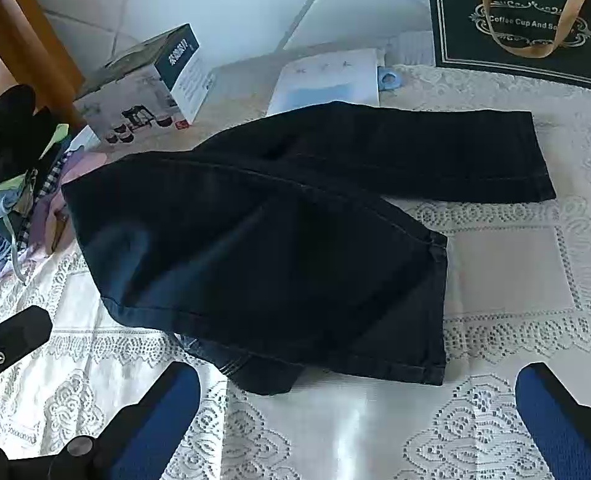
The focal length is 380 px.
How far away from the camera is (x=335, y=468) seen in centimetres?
25.6

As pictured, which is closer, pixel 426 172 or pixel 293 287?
pixel 293 287

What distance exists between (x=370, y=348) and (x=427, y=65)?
17.40 inches

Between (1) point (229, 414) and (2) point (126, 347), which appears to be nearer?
(1) point (229, 414)

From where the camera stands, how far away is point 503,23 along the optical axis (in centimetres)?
38.0

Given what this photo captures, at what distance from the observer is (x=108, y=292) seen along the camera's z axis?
1.020 feet

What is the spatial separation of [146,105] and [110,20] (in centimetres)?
45.3

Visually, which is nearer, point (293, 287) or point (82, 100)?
point (293, 287)

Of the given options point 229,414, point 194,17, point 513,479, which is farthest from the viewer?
point 194,17

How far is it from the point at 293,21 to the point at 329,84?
13.44 inches

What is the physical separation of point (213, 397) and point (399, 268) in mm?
204

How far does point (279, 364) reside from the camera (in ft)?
0.887

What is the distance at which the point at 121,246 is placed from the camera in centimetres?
30.2

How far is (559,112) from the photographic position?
37.8cm

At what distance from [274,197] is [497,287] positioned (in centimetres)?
20.5

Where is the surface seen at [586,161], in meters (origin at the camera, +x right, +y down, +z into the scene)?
(0.323, -0.093, 0.327)

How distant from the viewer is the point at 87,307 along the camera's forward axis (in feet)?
1.478

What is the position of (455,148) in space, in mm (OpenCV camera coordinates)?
(174, -103, 384)

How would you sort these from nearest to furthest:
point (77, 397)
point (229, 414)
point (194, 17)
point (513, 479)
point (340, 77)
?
point (513, 479)
point (229, 414)
point (77, 397)
point (340, 77)
point (194, 17)

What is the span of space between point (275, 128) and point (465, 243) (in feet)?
0.845

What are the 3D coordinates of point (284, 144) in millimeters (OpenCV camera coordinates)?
(-14, -111, 433)

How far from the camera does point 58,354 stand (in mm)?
426

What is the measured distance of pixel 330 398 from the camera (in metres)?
0.291
